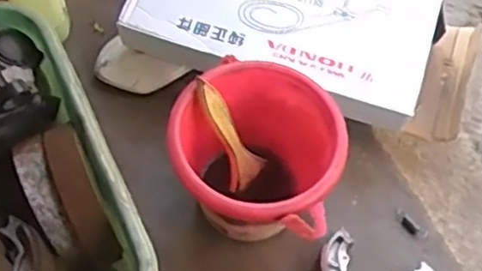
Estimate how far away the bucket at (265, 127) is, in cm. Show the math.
Opposite edges: (256, 61), (256, 241)
Physical size ≈ 16.8 cm
Apparent size = 241 - 61 = 180 px
Focal length ≈ 650 px
Distance = focal length * physical size / apparent size = 650 * 16.8 / 180 = 60.7 cm
